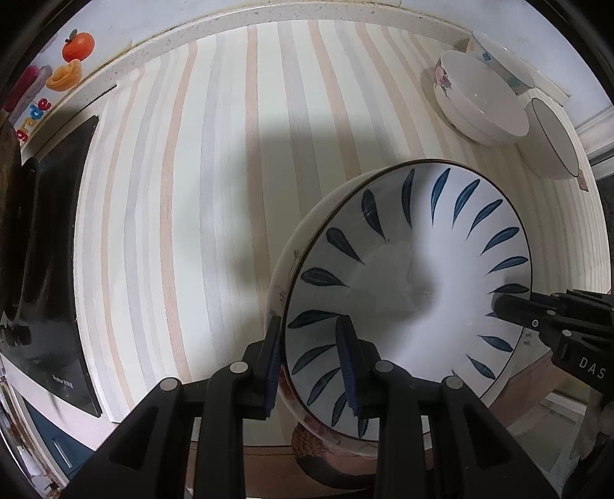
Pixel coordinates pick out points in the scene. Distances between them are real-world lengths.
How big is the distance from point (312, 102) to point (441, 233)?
17.0cm

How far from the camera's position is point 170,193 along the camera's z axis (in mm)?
188

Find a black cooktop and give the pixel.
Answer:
(58, 250)

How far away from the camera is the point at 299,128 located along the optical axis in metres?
0.193

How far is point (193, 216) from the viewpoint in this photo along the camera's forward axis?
186mm

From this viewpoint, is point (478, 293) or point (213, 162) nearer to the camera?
point (478, 293)

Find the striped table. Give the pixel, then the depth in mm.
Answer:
[192, 192], 188 mm

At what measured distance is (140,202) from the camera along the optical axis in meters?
0.187

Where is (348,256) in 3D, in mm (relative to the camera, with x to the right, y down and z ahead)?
(26, -3, 154)

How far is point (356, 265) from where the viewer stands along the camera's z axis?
15.8cm

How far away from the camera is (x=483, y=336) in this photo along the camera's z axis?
0.491 ft

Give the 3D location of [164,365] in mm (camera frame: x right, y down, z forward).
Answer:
(-136, 99, 176)

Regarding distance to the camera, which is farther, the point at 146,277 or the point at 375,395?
the point at 146,277

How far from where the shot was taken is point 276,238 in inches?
7.32

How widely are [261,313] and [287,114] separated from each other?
0.598 ft

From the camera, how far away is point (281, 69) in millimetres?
198

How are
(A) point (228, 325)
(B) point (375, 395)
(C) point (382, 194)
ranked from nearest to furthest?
(B) point (375, 395) → (C) point (382, 194) → (A) point (228, 325)

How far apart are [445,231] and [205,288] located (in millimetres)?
199

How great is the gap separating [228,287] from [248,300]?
0.020 m
